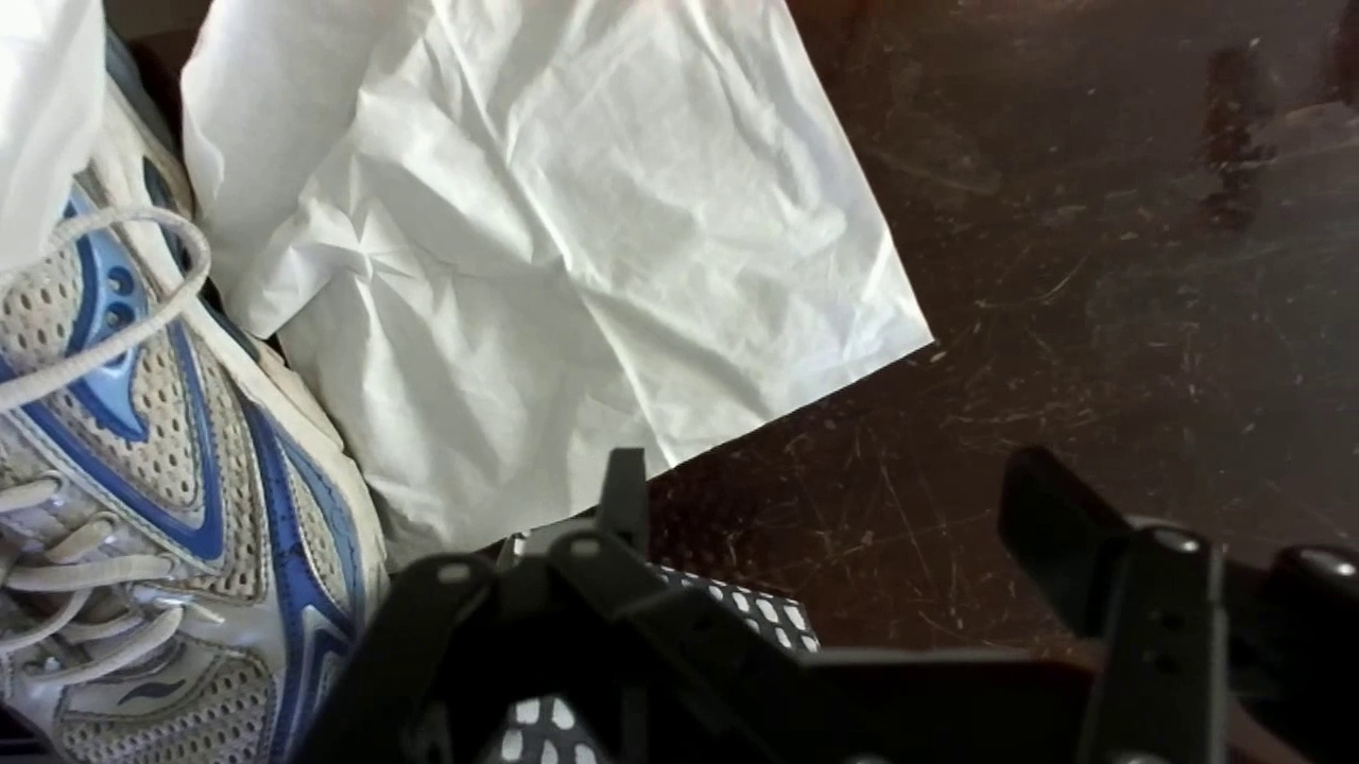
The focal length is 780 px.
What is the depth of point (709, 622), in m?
0.094
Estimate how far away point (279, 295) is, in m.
0.236
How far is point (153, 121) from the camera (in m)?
0.233
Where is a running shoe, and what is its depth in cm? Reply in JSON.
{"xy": [213, 478], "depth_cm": 20.8}
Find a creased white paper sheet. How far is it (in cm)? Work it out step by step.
Position in the image: (572, 254)
Edge pixels: (240, 327), (811, 64)
Size in pixels = √((811 − 240)² + (327 − 64)²) = 629 px
True size ≈ 19.5 cm
Distance from the camera = focal length × true size / size in pixels = 780 × 19.5 / 629 = 24.2 cm
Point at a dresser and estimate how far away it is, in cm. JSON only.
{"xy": [1072, 317], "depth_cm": 27.0}
